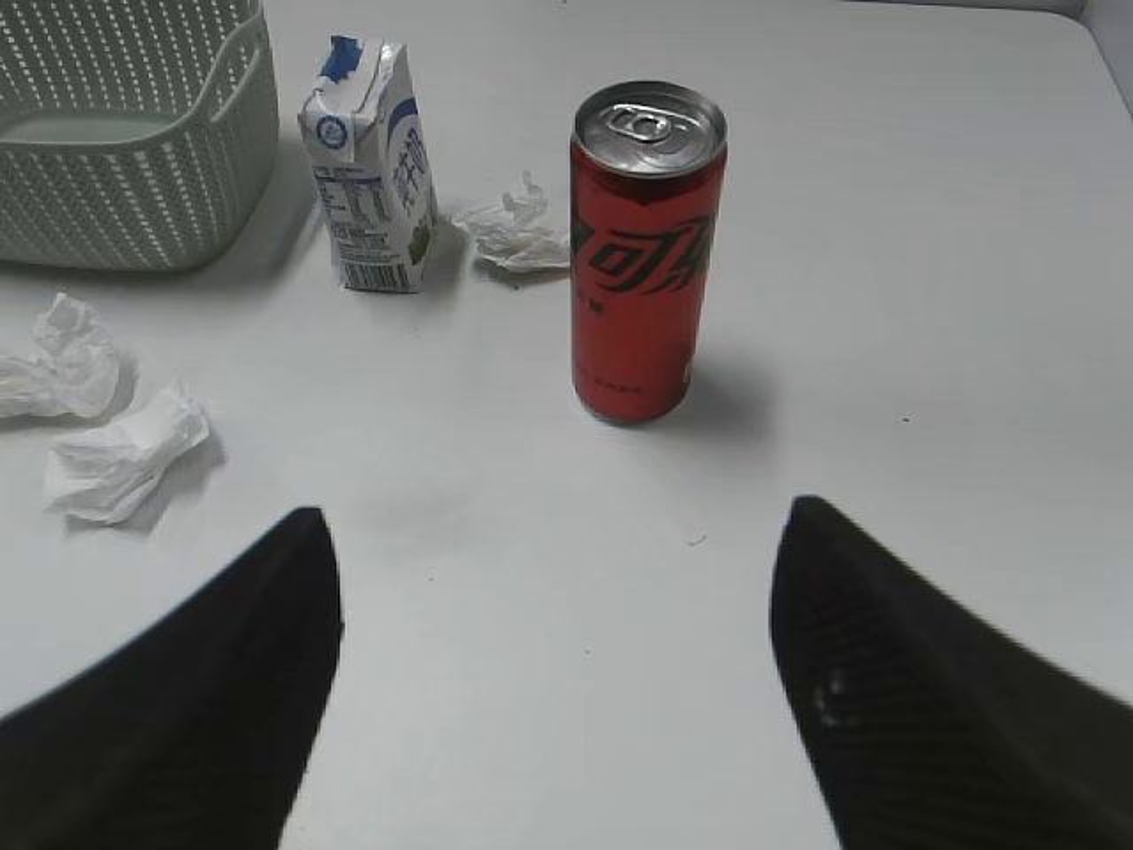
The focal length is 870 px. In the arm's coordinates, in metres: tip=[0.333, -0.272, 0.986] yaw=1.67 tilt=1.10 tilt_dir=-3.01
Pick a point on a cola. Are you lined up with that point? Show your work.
Cola: pixel (643, 252)
Spot straight below the gripper: below the image
Offset right in the image ≈ 0.028 m
Offset up in the image ≈ 0.180 m
Image right, in the arm's axes = (cos(yaw), sin(yaw)) = (cos(1.67), sin(1.67)) = (-0.099, 0.995)
Image up, in the arm's axes = (-sin(yaw), cos(yaw)) = (-0.995, -0.099)
Move = offset right * image right + offset up * image up = 0.028 * (-0.099, 0.995) + 0.180 * (-0.995, -0.099) = (-0.182, 0.010) m
New position = tip + move = (0.333, -0.272) + (-0.182, 0.010) = (0.151, -0.262) m
Length of the move = sqrt((-0.182)^2 + 0.010^2) = 0.182 m
Lined up (within 0.02 m)? 0.182 >= 0.02, so no
